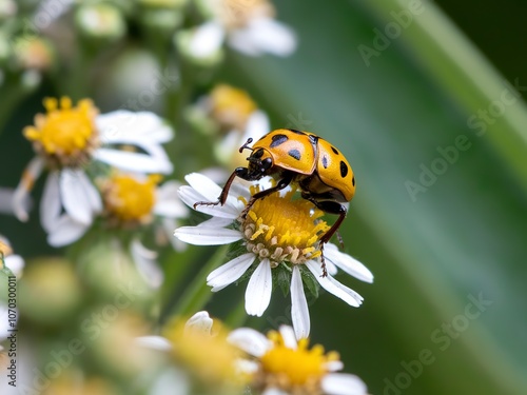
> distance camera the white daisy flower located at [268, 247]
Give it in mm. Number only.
76
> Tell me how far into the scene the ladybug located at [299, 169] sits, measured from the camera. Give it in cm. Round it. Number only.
8
